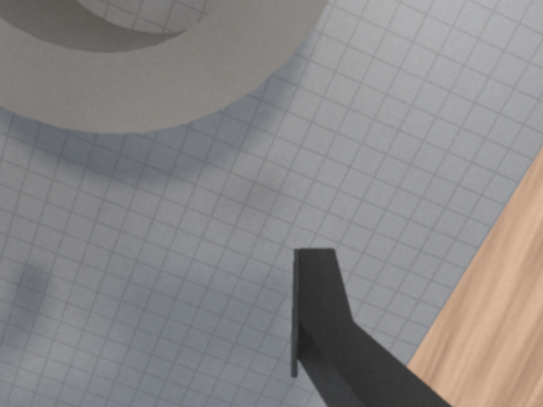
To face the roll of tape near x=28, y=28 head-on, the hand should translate 0.9 in left and 2.2 in up.
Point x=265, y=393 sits 4.3 in from the gripper's fingertips.
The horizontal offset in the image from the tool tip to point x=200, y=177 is 0.2 in right.
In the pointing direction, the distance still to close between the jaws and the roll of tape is 0.4 in.
